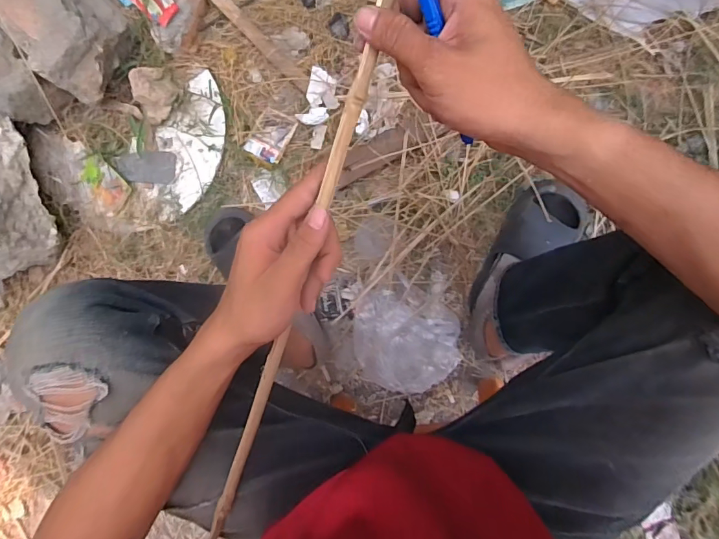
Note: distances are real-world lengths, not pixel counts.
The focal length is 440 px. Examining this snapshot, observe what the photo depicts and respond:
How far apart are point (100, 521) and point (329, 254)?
26.8cm

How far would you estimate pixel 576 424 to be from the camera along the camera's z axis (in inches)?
16.91

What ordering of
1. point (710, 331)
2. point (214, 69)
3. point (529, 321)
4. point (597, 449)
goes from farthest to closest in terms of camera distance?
point (214, 69), point (529, 321), point (597, 449), point (710, 331)

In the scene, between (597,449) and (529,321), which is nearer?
(597,449)

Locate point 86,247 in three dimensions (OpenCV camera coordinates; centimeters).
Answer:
(-52.3, -4.3, 83.5)

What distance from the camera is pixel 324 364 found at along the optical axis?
0.86 m

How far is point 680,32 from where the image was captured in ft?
2.33

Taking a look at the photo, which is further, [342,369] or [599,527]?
[342,369]

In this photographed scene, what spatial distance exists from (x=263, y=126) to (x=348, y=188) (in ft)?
0.64

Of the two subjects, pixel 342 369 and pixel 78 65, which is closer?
pixel 78 65

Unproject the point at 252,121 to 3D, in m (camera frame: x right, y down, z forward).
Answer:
(-0.199, -0.276, 0.800)

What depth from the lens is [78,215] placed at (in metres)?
0.83

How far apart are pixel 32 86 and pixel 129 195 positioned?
22.6 cm

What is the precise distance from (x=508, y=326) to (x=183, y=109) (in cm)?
67.8

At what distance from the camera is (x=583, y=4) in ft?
2.37

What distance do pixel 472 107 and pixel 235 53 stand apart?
680 millimetres

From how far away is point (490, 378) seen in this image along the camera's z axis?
82.9 centimetres

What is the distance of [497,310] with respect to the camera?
69.4 centimetres

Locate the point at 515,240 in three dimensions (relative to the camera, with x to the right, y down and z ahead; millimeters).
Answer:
(266, -51, 763)

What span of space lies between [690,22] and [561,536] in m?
0.77

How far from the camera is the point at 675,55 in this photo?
72.3cm

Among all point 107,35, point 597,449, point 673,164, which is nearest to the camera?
point 673,164

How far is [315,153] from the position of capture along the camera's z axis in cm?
81.3
